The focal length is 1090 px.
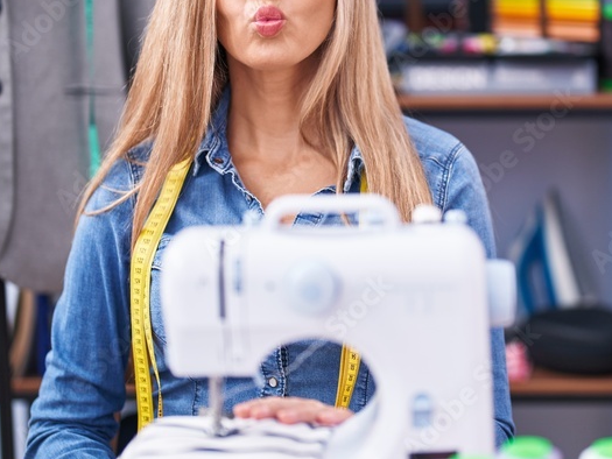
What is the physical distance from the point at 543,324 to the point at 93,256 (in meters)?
1.24

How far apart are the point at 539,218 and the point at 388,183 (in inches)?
49.4

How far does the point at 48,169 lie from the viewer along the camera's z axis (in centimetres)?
196

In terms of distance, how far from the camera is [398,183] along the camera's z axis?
57.5 inches

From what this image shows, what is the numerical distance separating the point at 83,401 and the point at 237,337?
495mm

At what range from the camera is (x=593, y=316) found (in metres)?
2.44

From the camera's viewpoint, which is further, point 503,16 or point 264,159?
point 503,16

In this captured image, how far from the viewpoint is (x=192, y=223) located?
149 centimetres

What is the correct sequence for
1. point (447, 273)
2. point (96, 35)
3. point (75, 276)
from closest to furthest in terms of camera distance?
point (447, 273) → point (75, 276) → point (96, 35)

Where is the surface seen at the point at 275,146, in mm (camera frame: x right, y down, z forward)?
(-43, -119, 1554)

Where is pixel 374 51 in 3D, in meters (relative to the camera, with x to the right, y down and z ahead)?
(0.10, -0.25, 1.50)

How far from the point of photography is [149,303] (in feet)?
4.73

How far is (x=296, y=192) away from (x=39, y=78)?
0.66 m

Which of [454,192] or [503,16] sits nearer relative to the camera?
[454,192]

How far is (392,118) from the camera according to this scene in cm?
150

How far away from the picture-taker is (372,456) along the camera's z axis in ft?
3.38

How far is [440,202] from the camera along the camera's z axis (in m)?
1.52

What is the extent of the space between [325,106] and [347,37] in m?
0.11

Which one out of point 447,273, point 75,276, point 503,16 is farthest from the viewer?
point 503,16

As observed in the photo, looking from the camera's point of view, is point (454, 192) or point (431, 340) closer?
point (431, 340)

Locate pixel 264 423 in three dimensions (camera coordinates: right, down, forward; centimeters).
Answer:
(-4, 19, 109)

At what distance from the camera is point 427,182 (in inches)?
58.9

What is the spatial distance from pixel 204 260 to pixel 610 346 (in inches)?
59.7
